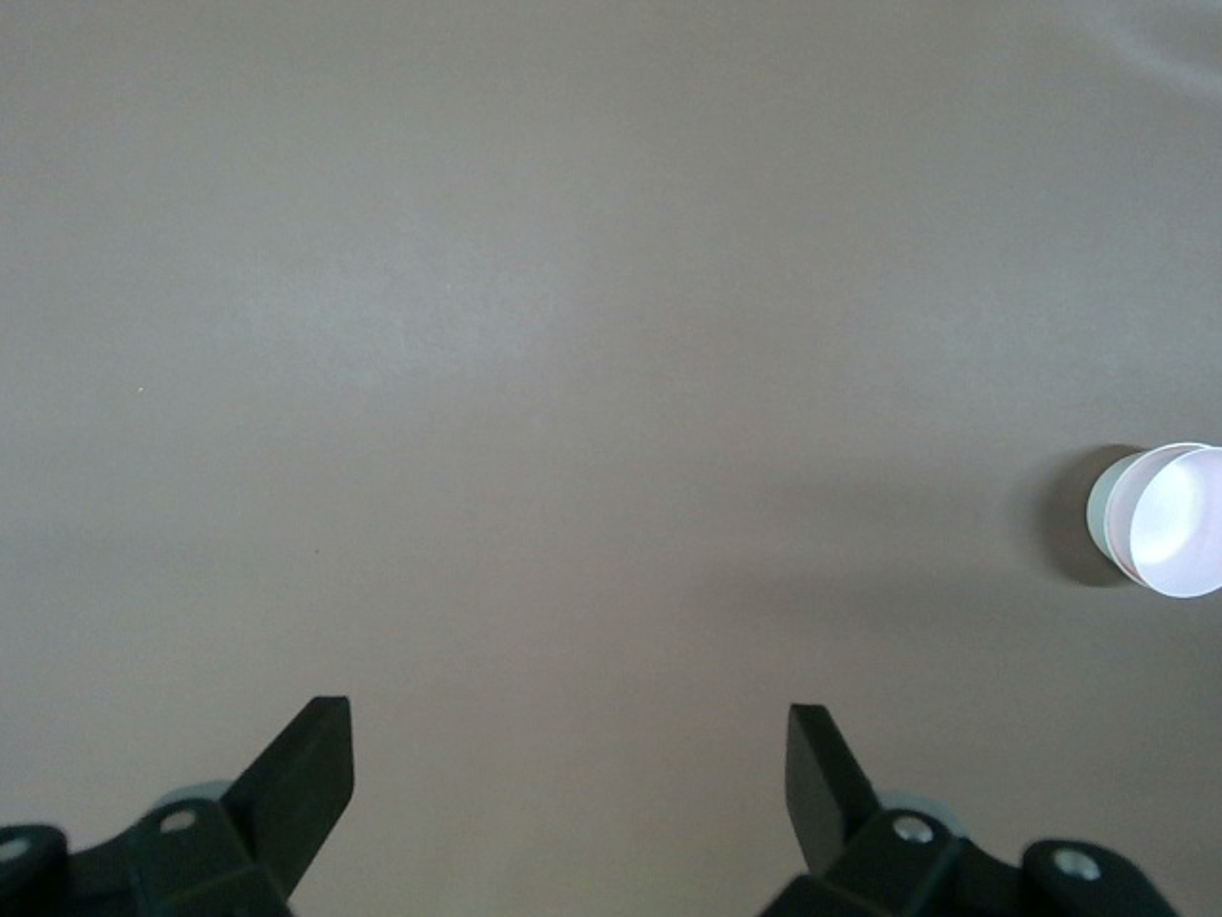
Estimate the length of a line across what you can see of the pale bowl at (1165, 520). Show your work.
True span ~ 11.0 cm
Edges: (1153, 449), (1153, 591)
Span in the image = 591 - 449 = 142 px
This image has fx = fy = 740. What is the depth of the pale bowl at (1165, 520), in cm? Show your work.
Distance from the camera = focal length * true span / span in the image = 740 * 11.0 / 142 = 57.3 cm
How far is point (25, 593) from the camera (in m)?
0.669
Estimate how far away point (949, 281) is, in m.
0.605
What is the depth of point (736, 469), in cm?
62.7
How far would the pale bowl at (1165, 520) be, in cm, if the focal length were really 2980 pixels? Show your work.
Distance from the camera = focal length * true span / span in the image = 2980 * 11.0 / 142 = 230.8 cm
